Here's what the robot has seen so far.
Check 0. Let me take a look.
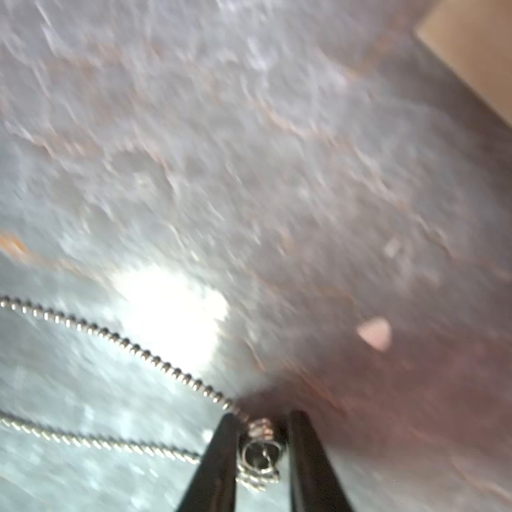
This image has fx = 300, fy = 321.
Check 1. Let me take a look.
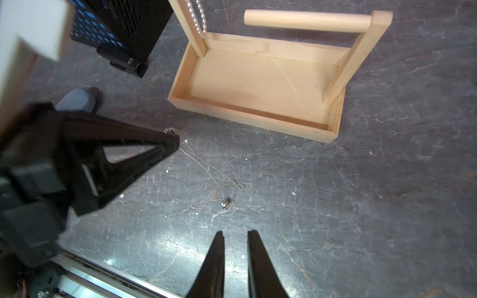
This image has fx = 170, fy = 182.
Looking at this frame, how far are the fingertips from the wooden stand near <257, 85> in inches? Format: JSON {"value_in": 11.5}
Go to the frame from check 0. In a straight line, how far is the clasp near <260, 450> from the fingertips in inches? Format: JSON {"value_in": 0.2}
